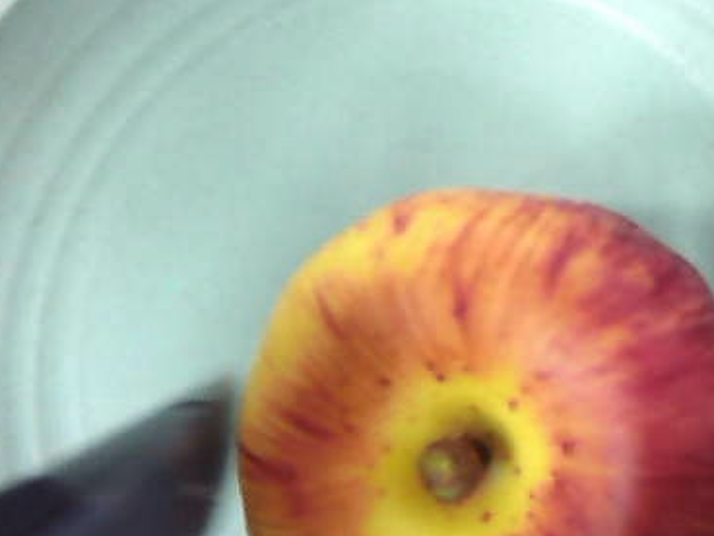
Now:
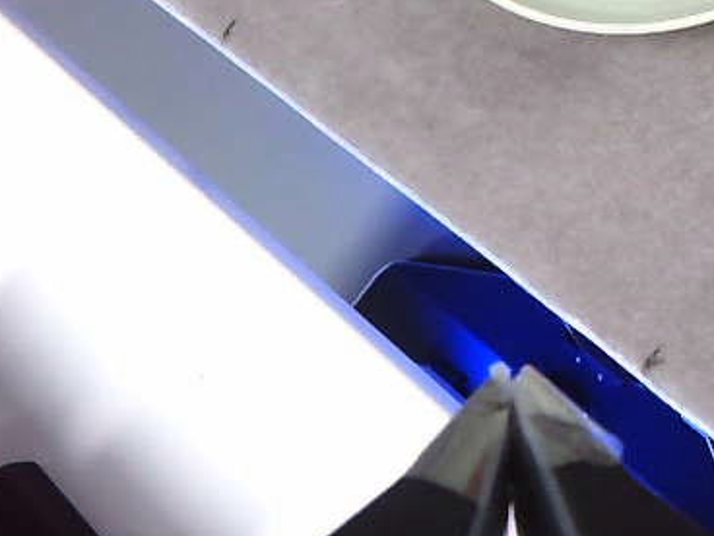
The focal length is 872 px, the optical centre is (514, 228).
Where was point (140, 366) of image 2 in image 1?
out of view
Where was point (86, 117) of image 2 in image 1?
out of view
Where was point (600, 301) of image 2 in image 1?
out of view
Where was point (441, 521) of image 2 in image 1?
on the gripper
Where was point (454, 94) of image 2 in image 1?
out of view
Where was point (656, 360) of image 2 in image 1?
out of view
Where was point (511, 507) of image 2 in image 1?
on the gripper
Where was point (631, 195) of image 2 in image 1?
out of view
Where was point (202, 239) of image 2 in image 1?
out of view
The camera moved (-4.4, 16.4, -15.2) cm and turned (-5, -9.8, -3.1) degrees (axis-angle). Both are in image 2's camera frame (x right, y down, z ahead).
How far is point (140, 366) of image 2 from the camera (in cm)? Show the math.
In image 1: out of view, so can't triangulate
Depth ≈ 36.1 cm
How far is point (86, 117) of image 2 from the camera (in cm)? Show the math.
In image 1: out of view, so can't triangulate
Depth ≈ 38.7 cm
